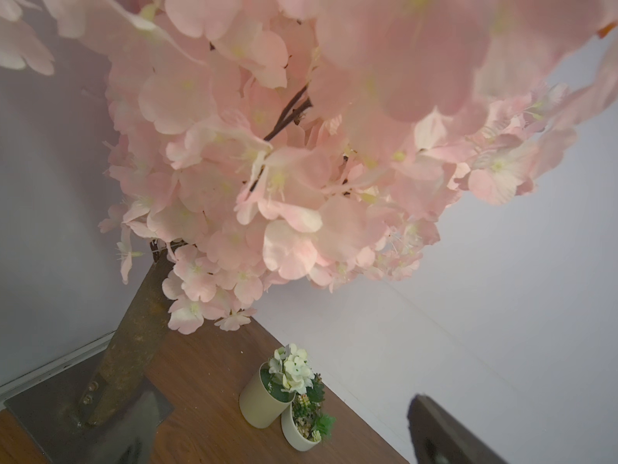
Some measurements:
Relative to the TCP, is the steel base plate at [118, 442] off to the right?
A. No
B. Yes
A. No
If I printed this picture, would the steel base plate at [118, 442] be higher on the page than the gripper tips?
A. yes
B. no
B. no
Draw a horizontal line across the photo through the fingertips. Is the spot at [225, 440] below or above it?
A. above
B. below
B. below
